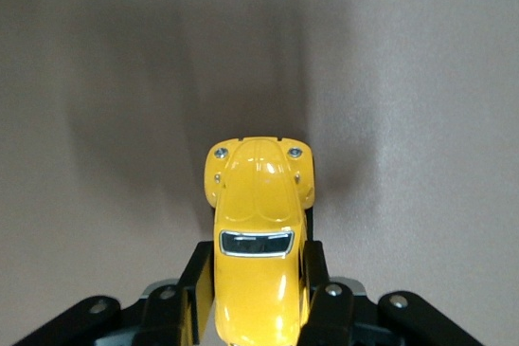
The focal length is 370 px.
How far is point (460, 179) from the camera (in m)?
0.171
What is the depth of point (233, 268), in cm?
13.0
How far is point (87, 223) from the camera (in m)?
0.181
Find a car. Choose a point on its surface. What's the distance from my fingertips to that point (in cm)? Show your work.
Where the fingertips would meet: pixel (260, 258), depth ≈ 16.4 cm
Car: pixel (256, 237), depth ≈ 13.0 cm
Forward = object depth − fingertip depth = 13.0 − 16.4 = -3.4 cm
Right of the fingertips ≈ 0.1 cm
Down from the fingertips ≈ -2.0 cm
Straight-line distance = √(forward² + right² + down²) = √((-3.4)² + 0.1² + (-2.0)²) = 3.9 cm
